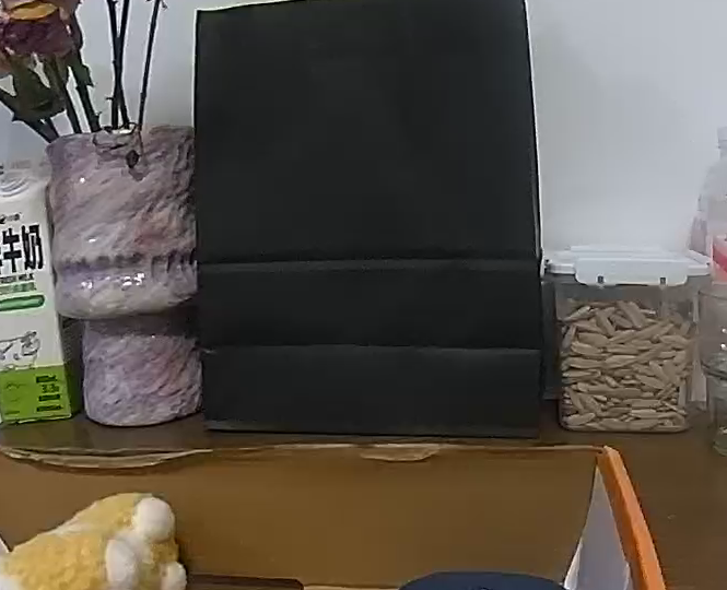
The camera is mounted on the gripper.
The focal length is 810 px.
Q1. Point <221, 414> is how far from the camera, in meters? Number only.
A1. 0.617

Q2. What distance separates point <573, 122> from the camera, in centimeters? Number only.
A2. 63.8

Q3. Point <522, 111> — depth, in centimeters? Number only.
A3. 52.9

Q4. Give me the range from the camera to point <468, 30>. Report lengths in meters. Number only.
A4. 0.535

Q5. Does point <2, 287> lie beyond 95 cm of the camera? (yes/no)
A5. No.

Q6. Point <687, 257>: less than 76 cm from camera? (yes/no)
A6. Yes.

